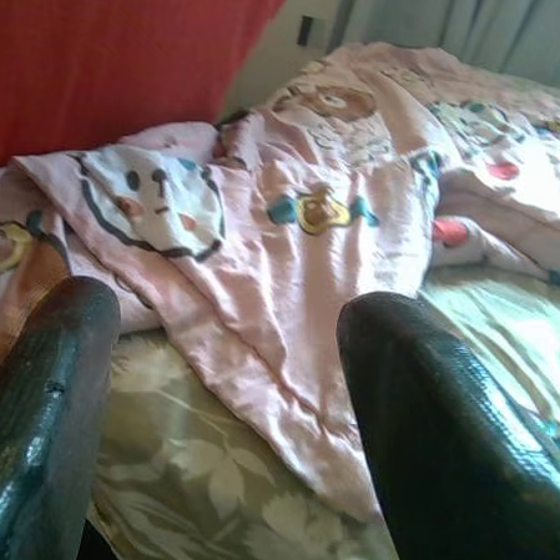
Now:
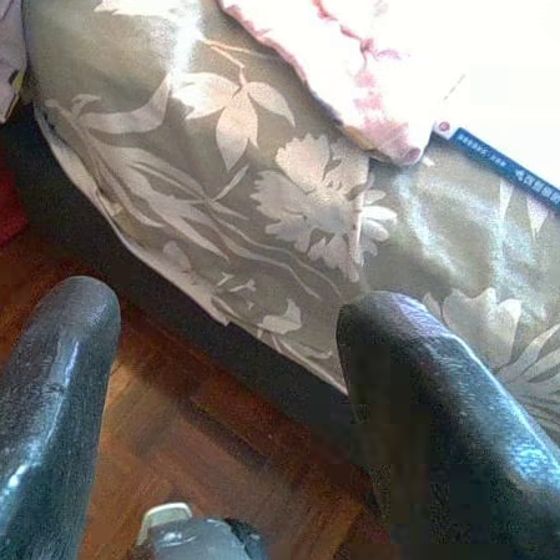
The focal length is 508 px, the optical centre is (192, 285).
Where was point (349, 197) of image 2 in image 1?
[330, 551]
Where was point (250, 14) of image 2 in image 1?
[227, 392]
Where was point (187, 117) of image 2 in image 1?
[183, 478]
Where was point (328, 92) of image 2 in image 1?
[298, 464]
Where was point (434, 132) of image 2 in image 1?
hidden
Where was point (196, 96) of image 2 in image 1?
[189, 460]
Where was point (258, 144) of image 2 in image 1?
[246, 501]
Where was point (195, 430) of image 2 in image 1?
out of view
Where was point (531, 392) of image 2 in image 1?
out of view
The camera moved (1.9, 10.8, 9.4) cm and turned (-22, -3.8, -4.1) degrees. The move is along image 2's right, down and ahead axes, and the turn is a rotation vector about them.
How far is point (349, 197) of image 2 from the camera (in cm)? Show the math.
Same point in image 1: (330, 551)
Lens distortion: small
Without the rotation = (330, 551) rotated by (22, 3.8, 4.1) degrees = (338, 347)
Disparity in y = 347 - 197 = 150 px
Pixels from centre = 347 - 285 = 62 px
Depth = (focal length · move down - pixels from centre · move ahead) / disparity = (508 · 10.8 - 62 · 9.4) / 150 = (5486.4 - 582.8) / 150 = 4903.6 / 150 = 32.7 cm
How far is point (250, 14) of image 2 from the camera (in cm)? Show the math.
Same point in image 1: (227, 392)
Lens distortion: small
Without the rotation = (227, 392) rotated by (22, 3.8, 4.1) degrees = (260, 198)
Disparity in y = 198 - 14 = 184 px
Pixels from centre = 198 - 285 = -87 px
Depth = (focal length · move down - pixels from centre · move ahead) / disparity = (508 · 10.8 - (-87) · 9.4) / 184 = (5486.4 - (-817.8)) / 184 = 6304.2 / 184 = 34.3 cm
